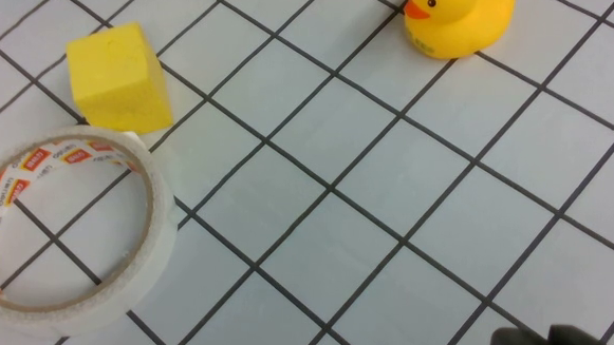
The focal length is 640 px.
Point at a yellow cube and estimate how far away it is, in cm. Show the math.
Pixel: (118, 88)
Edges: (103, 32), (131, 130)
Apparent size = sqrt((131 - 103)^2 + (130 - 32)^2) = 102 px
Real size: about 4.4 cm
Distance from the camera = focal length * real size / apparent size = 640 * 4.4 / 102 = 27.6 cm
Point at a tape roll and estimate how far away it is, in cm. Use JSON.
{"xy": [74, 146], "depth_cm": 28.5}
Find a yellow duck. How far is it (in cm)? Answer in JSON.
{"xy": [459, 6], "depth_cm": 26.9}
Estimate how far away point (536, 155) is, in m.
0.267
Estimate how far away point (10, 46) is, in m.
0.337
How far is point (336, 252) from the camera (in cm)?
25.9
